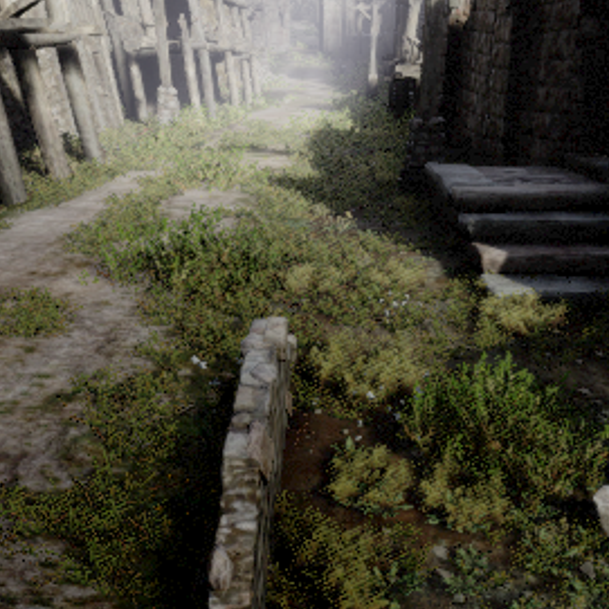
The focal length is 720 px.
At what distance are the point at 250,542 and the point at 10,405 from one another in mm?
3175

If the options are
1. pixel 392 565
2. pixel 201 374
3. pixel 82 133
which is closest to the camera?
pixel 392 565

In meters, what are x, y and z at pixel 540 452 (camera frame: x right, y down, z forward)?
(1.62, 1.02, 4.72)

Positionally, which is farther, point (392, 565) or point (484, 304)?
point (484, 304)

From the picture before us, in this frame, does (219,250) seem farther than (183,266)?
Yes

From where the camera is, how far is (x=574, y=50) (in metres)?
12.5

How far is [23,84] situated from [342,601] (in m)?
13.4

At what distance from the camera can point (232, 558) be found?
3190 mm

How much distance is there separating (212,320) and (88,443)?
7.64 ft

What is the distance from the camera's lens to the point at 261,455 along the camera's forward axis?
3600mm

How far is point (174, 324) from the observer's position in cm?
727

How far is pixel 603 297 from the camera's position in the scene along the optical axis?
26.4 ft

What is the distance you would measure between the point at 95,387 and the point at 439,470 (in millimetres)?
2850

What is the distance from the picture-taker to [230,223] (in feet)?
35.2

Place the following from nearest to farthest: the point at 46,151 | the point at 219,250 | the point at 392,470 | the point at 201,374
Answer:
the point at 392,470 < the point at 201,374 < the point at 219,250 < the point at 46,151

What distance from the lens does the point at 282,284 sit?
865cm

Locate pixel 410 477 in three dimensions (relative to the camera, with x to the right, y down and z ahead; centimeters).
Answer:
(73, 119, 474)

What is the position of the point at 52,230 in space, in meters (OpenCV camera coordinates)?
(-3.41, -0.89, 10.47)

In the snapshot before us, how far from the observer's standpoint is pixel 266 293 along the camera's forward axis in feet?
27.2

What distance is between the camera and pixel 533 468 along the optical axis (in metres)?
4.60

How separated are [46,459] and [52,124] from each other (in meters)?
11.4

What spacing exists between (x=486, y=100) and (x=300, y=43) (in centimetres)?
6425

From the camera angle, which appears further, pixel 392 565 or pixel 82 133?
pixel 82 133
